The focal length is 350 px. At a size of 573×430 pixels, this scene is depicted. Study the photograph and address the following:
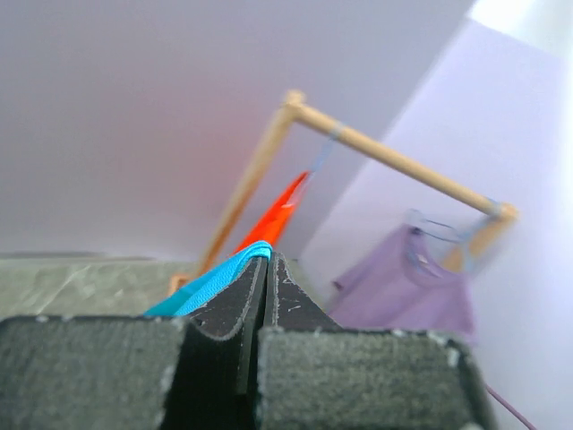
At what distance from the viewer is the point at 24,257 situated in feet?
2.448

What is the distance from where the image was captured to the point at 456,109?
0.881 metres

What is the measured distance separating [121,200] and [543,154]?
3.022 ft

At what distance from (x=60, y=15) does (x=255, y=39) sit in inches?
12.64

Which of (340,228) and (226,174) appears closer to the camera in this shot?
(226,174)

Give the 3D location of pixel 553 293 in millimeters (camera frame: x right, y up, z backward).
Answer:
(549, -155, -709)

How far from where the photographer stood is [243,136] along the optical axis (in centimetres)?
81.3

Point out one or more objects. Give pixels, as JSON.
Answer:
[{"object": "shirt", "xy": [210, 282]}]

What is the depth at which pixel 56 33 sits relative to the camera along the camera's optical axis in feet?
1.702

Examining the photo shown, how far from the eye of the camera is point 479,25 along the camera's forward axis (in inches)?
33.58

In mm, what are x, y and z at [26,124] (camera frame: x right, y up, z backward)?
(-432, 154, -578)

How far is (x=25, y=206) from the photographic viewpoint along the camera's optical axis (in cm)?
67.7

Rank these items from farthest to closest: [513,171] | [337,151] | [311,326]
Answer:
1. [337,151]
2. [513,171]
3. [311,326]

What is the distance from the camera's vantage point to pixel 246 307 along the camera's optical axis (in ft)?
0.283

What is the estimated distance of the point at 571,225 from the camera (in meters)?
0.692

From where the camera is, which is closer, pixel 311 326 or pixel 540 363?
pixel 311 326

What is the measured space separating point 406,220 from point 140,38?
0.764 meters

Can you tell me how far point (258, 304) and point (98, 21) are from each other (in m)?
0.614
